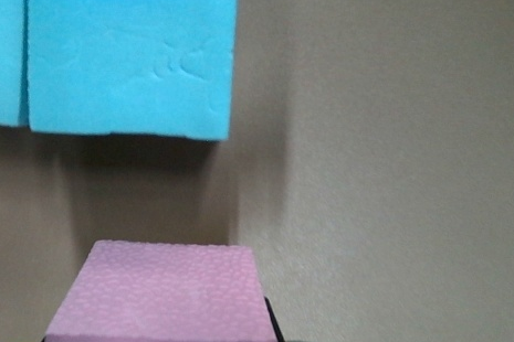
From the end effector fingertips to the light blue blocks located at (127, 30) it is 11 cm.
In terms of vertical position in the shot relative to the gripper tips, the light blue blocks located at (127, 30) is further up.
